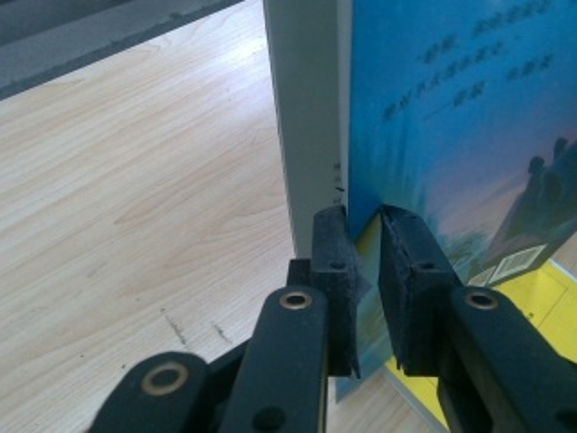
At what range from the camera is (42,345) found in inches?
10.09

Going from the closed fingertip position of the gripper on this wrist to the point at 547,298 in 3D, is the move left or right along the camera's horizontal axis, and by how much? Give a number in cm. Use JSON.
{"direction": "right", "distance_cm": 16.4}

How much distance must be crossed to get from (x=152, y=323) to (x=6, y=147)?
21.1 cm

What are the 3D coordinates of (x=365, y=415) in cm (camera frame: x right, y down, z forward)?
(4.6, 11.9, 22.9)

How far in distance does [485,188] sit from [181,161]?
0.254m

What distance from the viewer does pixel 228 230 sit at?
0.985 feet

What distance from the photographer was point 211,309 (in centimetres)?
26.6

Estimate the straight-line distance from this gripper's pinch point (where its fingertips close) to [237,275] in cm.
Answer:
18.0

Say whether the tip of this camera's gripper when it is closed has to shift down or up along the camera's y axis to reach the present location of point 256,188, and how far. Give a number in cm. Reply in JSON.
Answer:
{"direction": "up", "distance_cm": 3.0}

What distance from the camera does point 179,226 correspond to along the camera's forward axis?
0.302m

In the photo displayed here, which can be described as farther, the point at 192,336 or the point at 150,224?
the point at 150,224

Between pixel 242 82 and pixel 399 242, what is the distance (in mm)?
345

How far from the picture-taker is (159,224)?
0.304 metres

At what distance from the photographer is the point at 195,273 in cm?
28.1

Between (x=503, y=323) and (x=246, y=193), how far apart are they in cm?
27.0

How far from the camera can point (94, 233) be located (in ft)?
0.983

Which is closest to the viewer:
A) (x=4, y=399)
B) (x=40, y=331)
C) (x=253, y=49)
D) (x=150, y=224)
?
(x=4, y=399)

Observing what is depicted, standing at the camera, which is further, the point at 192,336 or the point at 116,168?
the point at 116,168

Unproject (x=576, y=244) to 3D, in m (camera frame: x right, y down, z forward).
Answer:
(0.228, 0.022, 0.289)

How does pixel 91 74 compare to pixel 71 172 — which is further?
pixel 91 74

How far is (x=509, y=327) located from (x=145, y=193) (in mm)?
301

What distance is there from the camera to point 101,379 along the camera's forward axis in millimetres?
244

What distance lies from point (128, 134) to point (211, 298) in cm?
17.5

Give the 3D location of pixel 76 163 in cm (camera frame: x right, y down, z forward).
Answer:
(-17.3, -4.4, 33.6)

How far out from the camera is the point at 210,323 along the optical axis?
0.261 meters

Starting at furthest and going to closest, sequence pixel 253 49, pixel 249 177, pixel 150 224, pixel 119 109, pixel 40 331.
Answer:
pixel 253 49 → pixel 119 109 → pixel 249 177 → pixel 150 224 → pixel 40 331

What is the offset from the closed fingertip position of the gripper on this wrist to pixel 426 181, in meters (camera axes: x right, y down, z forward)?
(0.022, -0.018, 0.002)
